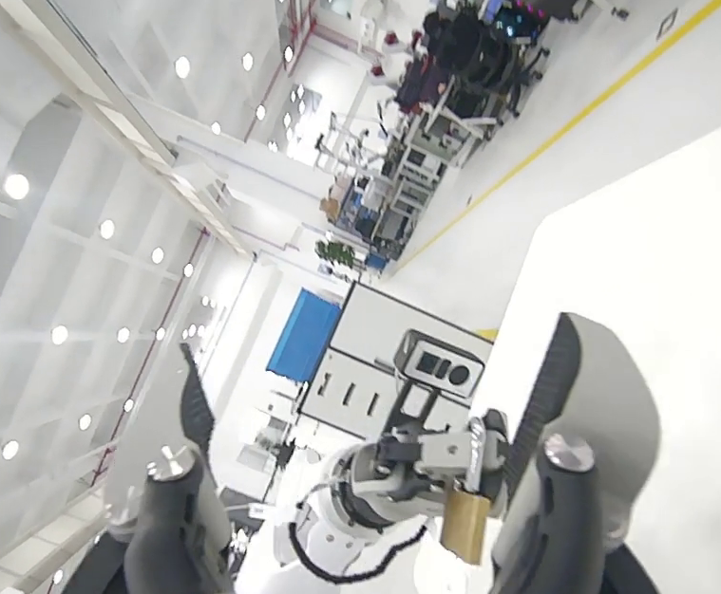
i need the depth for the point at (331, 395)
=> 2.09 metres
Distance to the point at (237, 219) exceeds distance to the point at (622, 188) by how much?
=> 5.43 metres
From the camera's viewpoint, is the point at (351, 143) closer in than the point at (666, 9)?
=> nope
